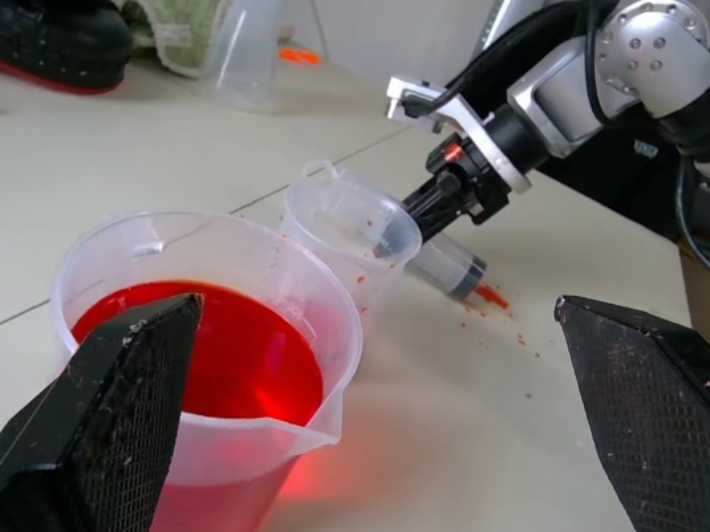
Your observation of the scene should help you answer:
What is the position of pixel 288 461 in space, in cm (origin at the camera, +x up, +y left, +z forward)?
(-5.8, 2.0, 15.4)

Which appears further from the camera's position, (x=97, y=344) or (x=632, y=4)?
(x=632, y=4)

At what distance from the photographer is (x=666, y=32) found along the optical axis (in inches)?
10.82

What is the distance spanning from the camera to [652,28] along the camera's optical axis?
0.277 m

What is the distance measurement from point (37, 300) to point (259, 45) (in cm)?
38.2

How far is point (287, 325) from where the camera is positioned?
0.207 metres

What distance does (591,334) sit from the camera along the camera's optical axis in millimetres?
92

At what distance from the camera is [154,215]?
18.2 centimetres

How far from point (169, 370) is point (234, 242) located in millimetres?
123

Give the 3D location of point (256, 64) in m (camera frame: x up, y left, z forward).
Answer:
(0.215, 0.105, 0.551)

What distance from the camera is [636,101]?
1.014 feet

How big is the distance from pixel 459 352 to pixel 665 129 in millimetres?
183

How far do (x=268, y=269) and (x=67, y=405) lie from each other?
0.145 metres

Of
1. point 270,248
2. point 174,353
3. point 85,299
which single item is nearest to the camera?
point 174,353

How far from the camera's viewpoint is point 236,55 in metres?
0.539

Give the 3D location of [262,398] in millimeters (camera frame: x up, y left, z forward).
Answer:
(-54, 38, 210)

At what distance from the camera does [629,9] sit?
11.11 inches

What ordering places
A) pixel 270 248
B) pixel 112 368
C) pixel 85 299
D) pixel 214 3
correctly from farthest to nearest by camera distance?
1. pixel 214 3
2. pixel 270 248
3. pixel 85 299
4. pixel 112 368

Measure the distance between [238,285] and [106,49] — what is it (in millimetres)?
352

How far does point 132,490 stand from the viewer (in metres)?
0.067

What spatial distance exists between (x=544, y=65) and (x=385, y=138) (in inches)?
13.53

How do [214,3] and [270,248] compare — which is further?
[214,3]

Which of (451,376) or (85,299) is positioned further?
(451,376)
